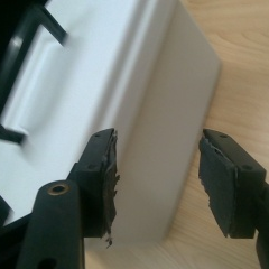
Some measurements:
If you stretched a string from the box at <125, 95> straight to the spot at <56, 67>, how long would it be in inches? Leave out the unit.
3.2

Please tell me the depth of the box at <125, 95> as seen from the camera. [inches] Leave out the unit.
6.6

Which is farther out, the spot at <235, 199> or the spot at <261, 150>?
spot at <261, 150>

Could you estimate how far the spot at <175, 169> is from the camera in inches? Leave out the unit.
9.5

